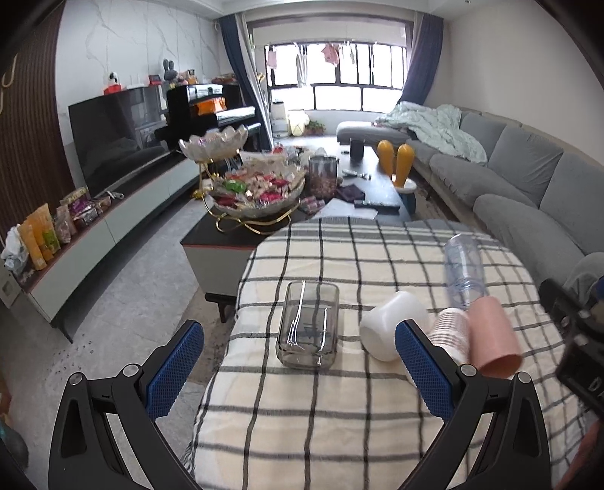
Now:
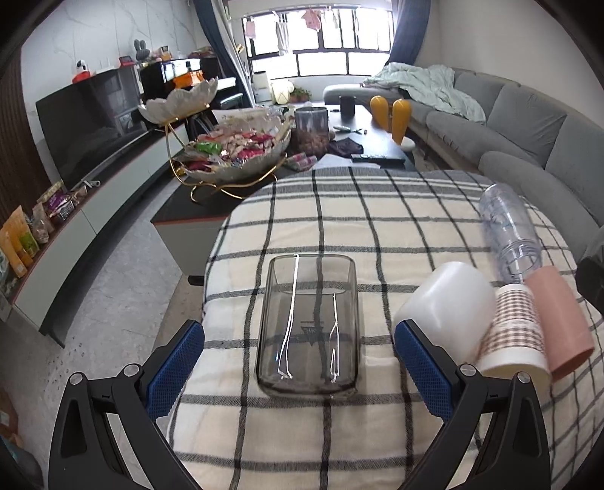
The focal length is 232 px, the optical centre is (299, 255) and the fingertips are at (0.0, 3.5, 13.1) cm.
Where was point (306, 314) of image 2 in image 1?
[307, 319]
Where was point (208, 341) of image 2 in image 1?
[241, 333]
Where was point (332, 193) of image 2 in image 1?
[332, 239]
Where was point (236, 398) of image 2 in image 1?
[258, 368]
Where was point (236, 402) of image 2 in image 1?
[258, 370]
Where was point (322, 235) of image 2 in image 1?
[322, 270]
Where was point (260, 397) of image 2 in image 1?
[275, 367]
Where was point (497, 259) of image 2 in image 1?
[450, 292]
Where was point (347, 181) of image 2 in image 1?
[345, 229]
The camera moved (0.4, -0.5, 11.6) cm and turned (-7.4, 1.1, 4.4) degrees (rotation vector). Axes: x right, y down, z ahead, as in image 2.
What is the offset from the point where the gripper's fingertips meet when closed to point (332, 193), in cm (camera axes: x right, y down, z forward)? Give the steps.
Same point in image 1: (332, 239)
Lens distortion: too large to triangulate
Depth ≈ 31.8 cm
Right of the camera ≈ 4.7 cm
Down from the camera ≈ -8.8 cm
Offset = (right, down, depth) - fingertips = (4.7, -8.8, 31.8) - (0.0, 3.5, 13.1) = (4.7, -12.3, 18.7) cm
Between the fingers? no
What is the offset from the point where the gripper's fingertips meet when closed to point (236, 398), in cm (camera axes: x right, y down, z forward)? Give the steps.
Same point in image 1: (258, 368)
Lens distortion: too large to triangulate
Depth ≈ 14.6 cm
Right of the camera ≈ -4.7 cm
Down from the camera ≈ 10.8 cm
Offset = (right, down, depth) - fingertips = (-4.7, 10.8, 14.6) - (0.0, 3.5, 13.1) = (-4.7, 7.3, 1.5) cm
Between the fingers? no
